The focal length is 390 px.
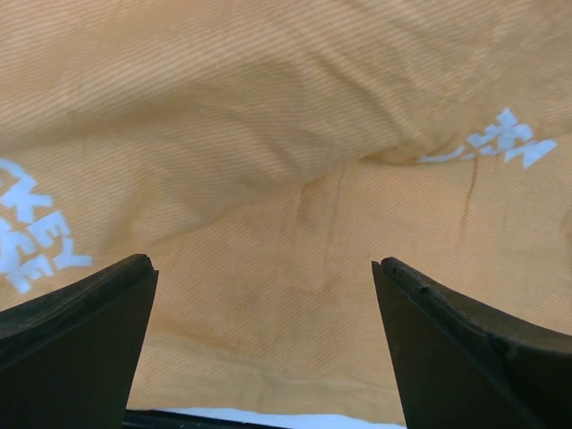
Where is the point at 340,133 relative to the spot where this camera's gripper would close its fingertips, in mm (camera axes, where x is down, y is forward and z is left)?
(-57, 36, -34)

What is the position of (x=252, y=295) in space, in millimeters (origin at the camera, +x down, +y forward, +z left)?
(55, 260, 23)

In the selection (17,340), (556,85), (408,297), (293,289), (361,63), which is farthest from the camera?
(293,289)

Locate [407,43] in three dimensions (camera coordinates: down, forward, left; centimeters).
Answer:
(-6.9, 15.6, -4.9)

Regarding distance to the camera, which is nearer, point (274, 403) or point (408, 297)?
point (408, 297)

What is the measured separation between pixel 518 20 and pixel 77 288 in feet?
0.629

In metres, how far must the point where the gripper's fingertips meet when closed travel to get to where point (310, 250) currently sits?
0.117

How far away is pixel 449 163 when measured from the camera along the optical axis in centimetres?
26.6

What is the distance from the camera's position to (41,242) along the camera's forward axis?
0.749ft

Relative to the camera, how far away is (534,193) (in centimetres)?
27.9

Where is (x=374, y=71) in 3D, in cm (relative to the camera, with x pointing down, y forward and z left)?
(-5.9, 16.1, -3.7)

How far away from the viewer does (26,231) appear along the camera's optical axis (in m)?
0.225

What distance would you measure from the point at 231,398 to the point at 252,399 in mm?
15

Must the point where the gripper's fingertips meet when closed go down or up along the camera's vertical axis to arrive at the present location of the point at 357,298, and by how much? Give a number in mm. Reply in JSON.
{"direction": "down", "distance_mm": 40}

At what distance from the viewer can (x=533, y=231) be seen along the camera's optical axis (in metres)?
0.283

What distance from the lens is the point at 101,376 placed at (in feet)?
0.338

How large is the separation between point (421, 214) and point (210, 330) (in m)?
0.165

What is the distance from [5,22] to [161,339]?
20.4 cm

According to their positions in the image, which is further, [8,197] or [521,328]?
[8,197]

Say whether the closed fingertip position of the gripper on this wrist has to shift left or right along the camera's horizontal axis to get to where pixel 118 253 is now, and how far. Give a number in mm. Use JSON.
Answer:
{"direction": "left", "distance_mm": 97}

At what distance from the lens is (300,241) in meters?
0.261

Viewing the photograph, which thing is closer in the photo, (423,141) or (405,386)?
(405,386)

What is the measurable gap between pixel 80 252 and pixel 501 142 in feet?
0.863

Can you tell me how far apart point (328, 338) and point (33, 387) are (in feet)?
0.729

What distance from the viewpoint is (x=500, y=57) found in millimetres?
174

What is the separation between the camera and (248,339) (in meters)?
0.262

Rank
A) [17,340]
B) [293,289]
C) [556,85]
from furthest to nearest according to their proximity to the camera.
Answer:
1. [293,289]
2. [556,85]
3. [17,340]
